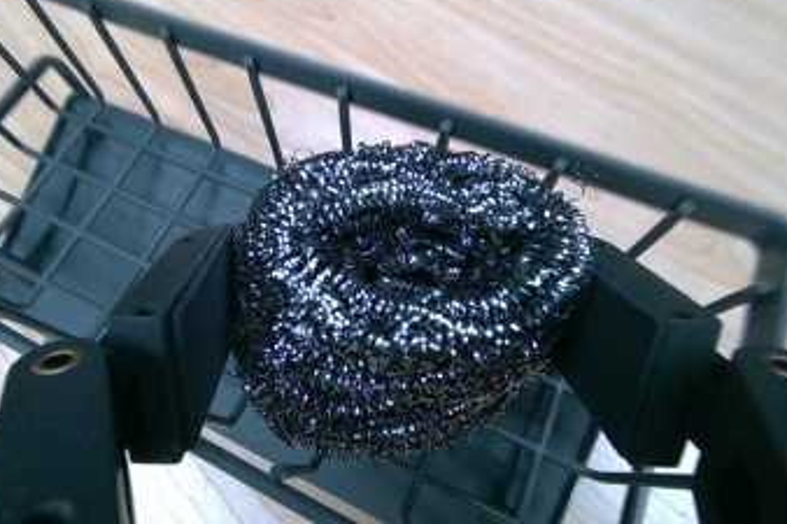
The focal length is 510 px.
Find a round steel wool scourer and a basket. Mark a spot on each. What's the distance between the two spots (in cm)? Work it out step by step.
Round steel wool scourer: at (413, 250), depth ≈ 8.9 cm
Basket: at (105, 154), depth ≈ 19.8 cm
Offset in the image plane ≈ 11.2 cm
Depth offset = 19.8 - 8.9 = 10.9 cm
Straight-line distance = sqrt(offset in the image plane^2 + depth offset^2) = sqrt(11.2^2 + 10.9^2) = 15.6 cm
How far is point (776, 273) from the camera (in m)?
0.10
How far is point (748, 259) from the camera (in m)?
0.20
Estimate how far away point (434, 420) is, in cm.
8.3
